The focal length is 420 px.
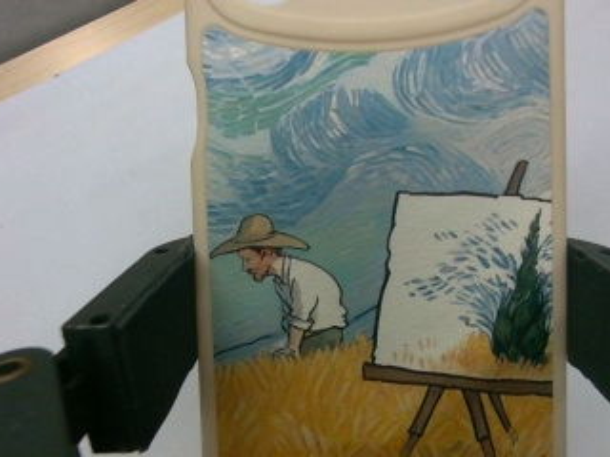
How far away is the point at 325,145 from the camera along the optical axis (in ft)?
0.256

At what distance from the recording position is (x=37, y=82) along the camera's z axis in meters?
0.306

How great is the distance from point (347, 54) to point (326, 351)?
56mm

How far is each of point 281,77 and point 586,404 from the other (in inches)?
6.02

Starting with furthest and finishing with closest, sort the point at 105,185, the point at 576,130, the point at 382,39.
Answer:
the point at 105,185 > the point at 576,130 > the point at 382,39

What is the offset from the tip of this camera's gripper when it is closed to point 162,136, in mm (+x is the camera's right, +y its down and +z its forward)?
(-104, -63, 143)

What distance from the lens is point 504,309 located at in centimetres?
7.5

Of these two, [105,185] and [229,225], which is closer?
[229,225]

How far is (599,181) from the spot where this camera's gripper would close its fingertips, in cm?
14.7

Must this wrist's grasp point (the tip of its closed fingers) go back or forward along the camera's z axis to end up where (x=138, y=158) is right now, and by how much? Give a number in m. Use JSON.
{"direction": "forward", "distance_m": 0.135}

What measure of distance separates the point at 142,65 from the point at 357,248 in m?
0.280

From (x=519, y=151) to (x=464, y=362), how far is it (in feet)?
0.135

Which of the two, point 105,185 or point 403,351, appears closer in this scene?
point 403,351

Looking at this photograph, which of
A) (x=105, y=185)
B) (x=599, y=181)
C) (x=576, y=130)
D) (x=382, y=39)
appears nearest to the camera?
(x=382, y=39)

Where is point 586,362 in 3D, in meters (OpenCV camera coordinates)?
(0.054, 0.026, 0.074)

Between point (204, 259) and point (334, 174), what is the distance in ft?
0.098

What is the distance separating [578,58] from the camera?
0.773 feet

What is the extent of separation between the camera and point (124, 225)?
221mm

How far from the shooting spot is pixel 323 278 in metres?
0.078

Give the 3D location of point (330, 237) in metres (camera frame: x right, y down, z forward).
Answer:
(0.005, 0.002, 0.078)

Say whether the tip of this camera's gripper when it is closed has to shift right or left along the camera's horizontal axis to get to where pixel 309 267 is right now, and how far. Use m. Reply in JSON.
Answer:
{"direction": "left", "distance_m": 0.019}

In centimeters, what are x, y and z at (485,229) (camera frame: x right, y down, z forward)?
(3.4, 0.0, 7.5)

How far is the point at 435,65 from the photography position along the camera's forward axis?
0.247 ft

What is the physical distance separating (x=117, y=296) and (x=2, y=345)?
0.164m

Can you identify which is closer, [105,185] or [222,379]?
[222,379]

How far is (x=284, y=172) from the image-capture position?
0.259ft

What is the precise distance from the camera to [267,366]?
7.9 cm
